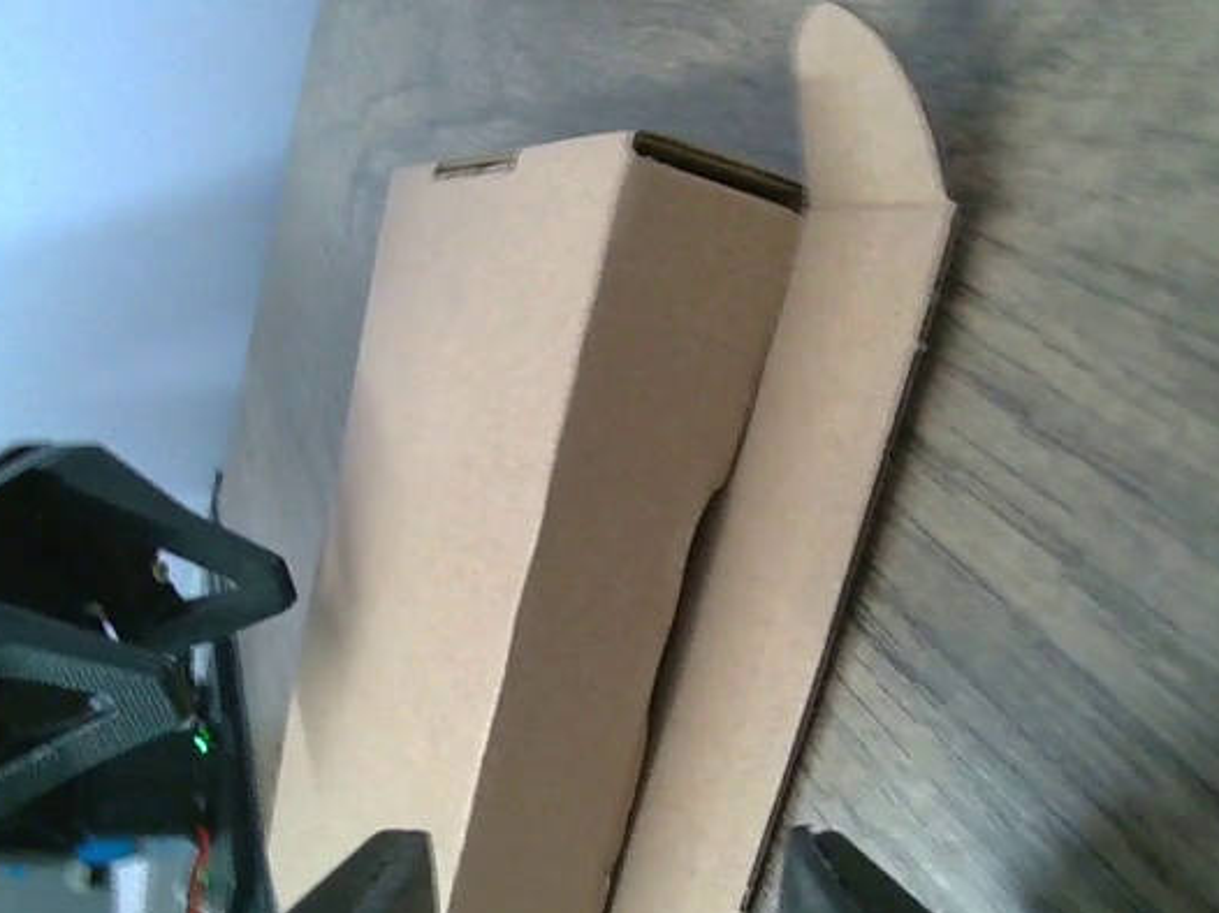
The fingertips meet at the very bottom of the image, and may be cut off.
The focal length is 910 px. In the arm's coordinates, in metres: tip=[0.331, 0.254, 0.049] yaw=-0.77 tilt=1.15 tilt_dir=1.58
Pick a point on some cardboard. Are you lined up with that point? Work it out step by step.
Cardboard: at (872, 244)
Going straight down, the gripper lands at: (859, 871)
Error right in the picture ≈ 0.015 m
Error up in the picture ≈ 0.081 m
Picture right, in the arm's axes = (cos(yaw), sin(yaw)) = (cos(-0.77), sin(-0.77)) = (0.718, -0.696)
Picture up, in the arm's axes = (-sin(yaw), cos(yaw)) = (0.696, 0.718)
Move = error right × picture right + error up × picture up = 0.015 × (0.718, -0.696) + 0.081 × (0.696, 0.718) = (0.067, 0.048) m
New position = tip + move = (0.331, 0.254) + (0.067, 0.048) = (0.398, 0.302) m
Distance to move = √(0.067² + 0.048²) = 0.082 m
Lined up (within 0.02 m)? 0.082 ≥ 0.02, so no
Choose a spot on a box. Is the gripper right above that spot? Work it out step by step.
Box: at (606, 311)
Going straight down, the gripper lands at: (859, 871)
Error right in the picture ≈ -0.008 m
Error up in the picture ≈ 0.073 m
Picture right, in the arm's axes = (cos(yaw), sin(yaw)) = (cos(-0.77), sin(-0.77)) = (0.718, -0.696)
Picture up, in the arm's axes = (-sin(yaw), cos(yaw)) = (0.696, 0.718)
Move = error right × picture right + error up × picture up = -0.008 × (0.718, -0.696) + 0.073 × (0.696, 0.718) = (0.045, 0.058) m
New position = tip + move = (0.331, 0.254) + (0.045, 0.058) = (0.376, 0.312) m
Distance to move = √(0.045² + 0.058²) = 0.073 m
Lined up (within 0.02 m)? 0.073 ≥ 0.02, so no
